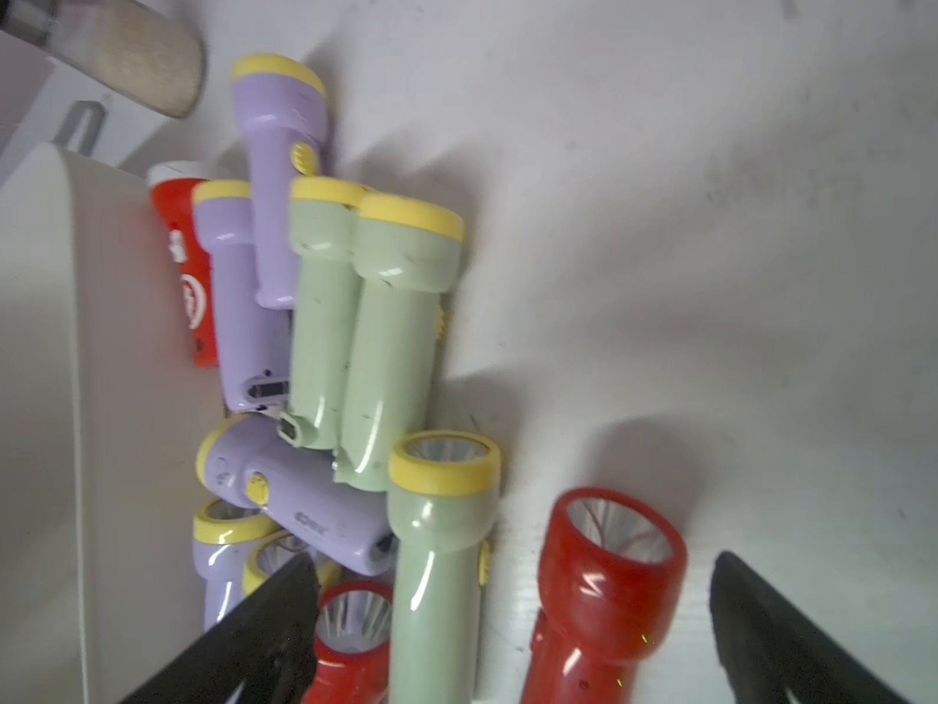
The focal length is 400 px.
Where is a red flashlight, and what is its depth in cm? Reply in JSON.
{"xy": [578, 658], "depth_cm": 12.3}
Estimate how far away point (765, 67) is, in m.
0.136
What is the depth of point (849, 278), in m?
0.125
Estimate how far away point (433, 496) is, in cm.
14.3
